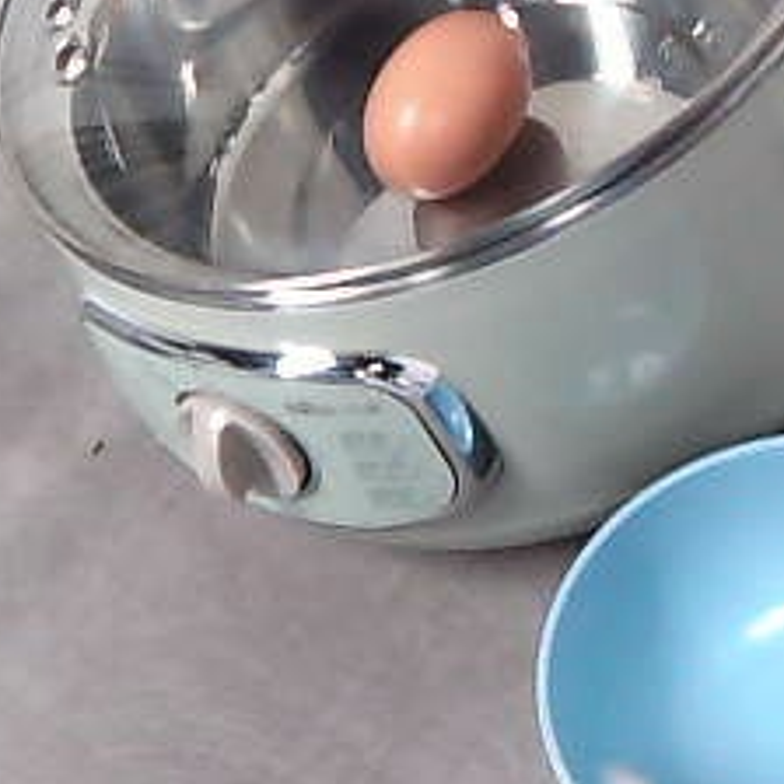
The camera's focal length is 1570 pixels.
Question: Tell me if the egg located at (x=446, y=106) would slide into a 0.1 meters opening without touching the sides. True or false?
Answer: true

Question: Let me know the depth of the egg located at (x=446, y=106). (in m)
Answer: 0.441

